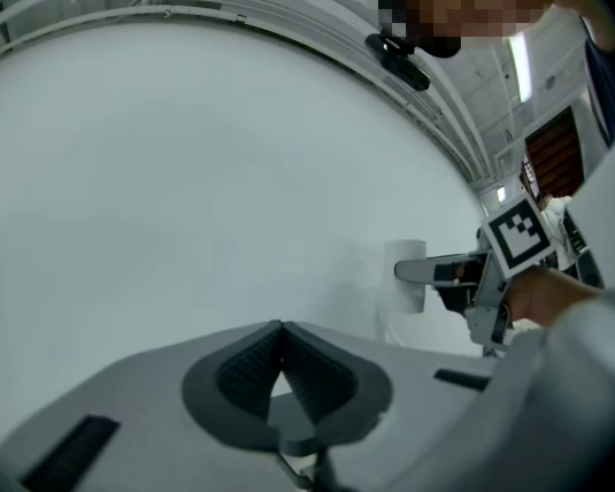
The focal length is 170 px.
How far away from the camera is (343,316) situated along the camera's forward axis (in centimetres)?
25.9

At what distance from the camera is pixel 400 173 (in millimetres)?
572

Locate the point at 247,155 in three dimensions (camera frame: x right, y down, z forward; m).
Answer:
(-0.096, -0.150, 0.253)

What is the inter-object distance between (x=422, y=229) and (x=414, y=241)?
0.360 metres

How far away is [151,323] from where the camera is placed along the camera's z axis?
0.425ft

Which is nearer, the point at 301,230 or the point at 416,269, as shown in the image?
the point at 416,269

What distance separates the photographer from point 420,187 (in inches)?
25.23

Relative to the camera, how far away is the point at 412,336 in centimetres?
35.2

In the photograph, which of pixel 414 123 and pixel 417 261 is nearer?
pixel 417 261

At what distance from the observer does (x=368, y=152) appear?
488mm

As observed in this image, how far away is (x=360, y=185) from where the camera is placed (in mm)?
392

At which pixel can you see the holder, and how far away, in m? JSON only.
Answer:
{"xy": [408, 297], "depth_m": 0.226}

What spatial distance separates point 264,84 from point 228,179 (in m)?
0.380

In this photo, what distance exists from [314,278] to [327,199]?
0.151m

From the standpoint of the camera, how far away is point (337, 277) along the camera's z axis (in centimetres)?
27.4

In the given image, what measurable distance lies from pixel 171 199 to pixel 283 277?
0.178m

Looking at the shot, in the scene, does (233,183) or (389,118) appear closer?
(233,183)

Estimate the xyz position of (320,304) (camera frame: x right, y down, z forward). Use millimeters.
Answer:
(19, 83, 244)
